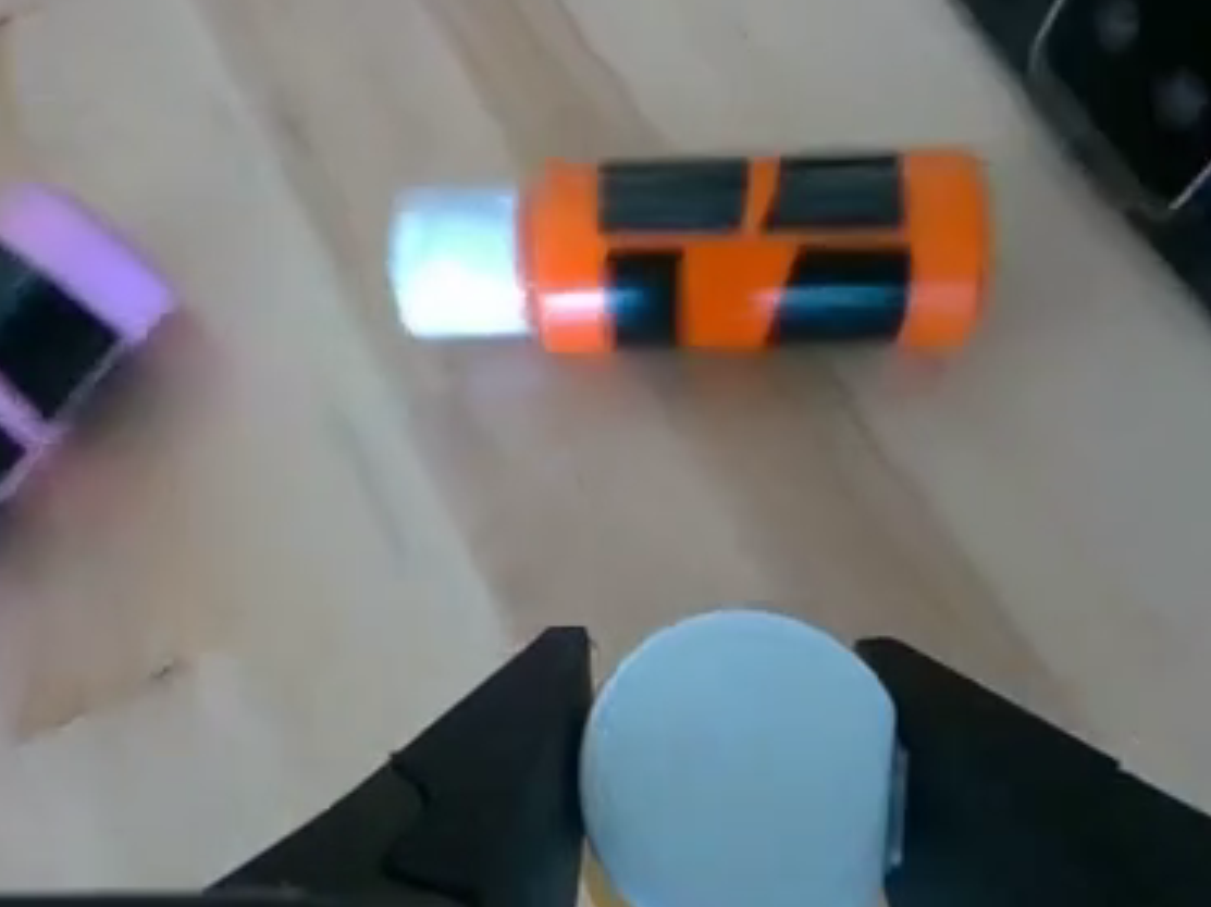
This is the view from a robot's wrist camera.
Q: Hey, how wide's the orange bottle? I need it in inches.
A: 1.2 inches.
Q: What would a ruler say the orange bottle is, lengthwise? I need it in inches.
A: 3.9 inches.
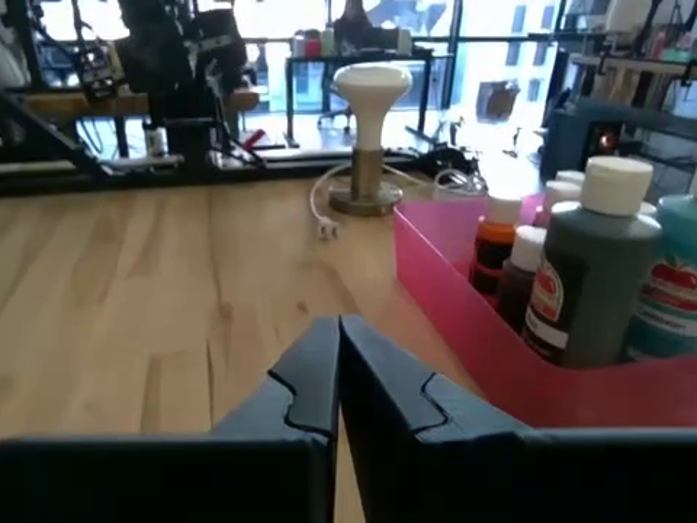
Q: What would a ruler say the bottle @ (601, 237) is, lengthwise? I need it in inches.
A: 4.3 inches.
